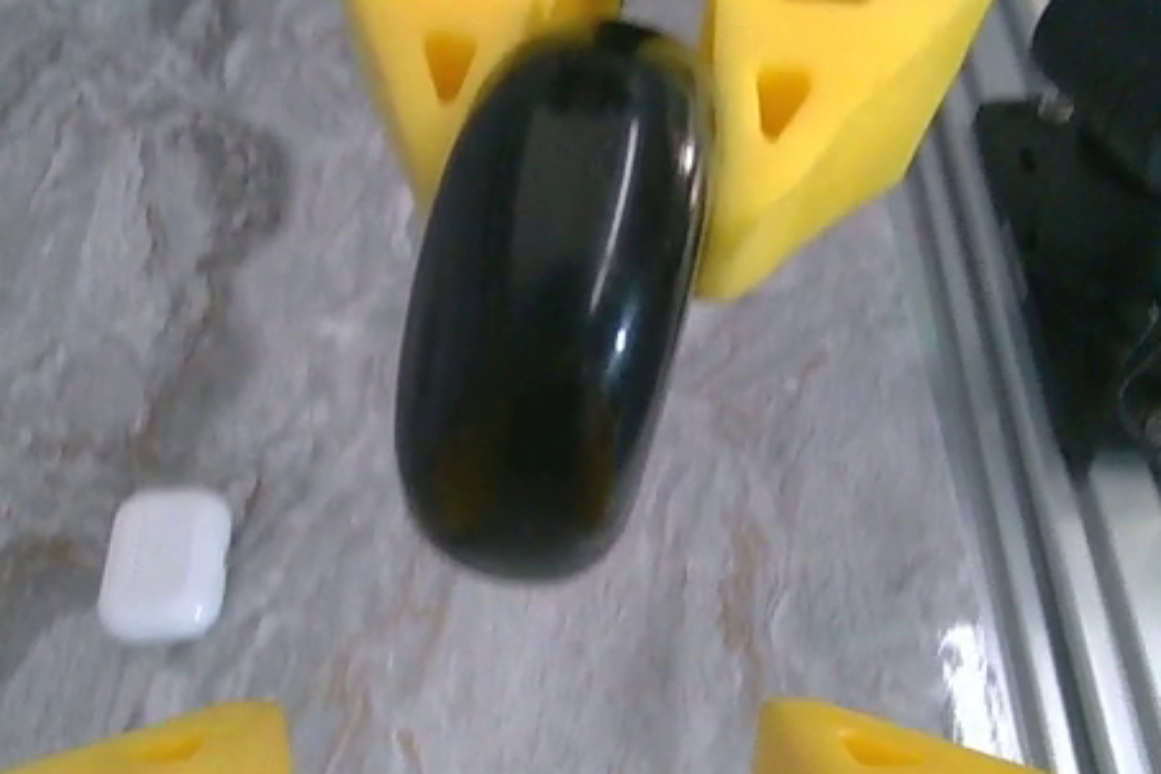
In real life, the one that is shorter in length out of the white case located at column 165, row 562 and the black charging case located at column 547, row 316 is the black charging case.
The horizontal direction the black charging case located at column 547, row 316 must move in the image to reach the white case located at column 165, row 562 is left.
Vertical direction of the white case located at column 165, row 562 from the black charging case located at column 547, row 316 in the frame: down
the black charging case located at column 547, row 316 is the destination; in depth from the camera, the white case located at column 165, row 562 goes closer
